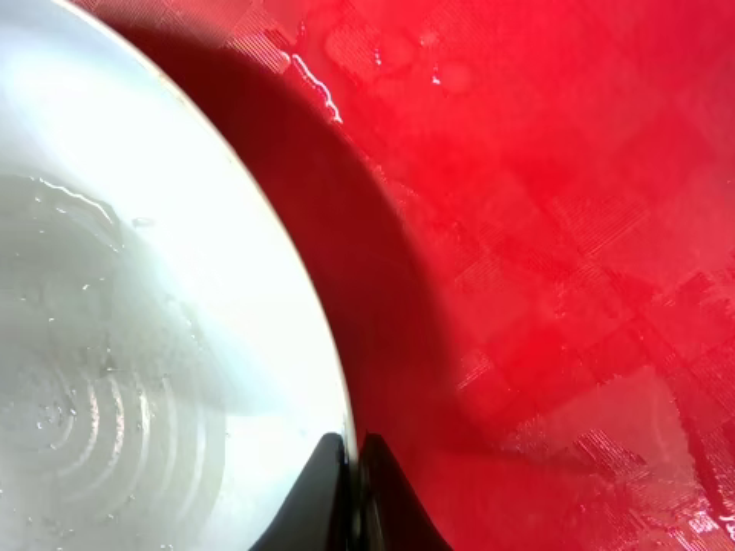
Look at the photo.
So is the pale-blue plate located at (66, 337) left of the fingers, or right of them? Easy: left.
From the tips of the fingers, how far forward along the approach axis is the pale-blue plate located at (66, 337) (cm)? 2.3 cm along the approach axis.
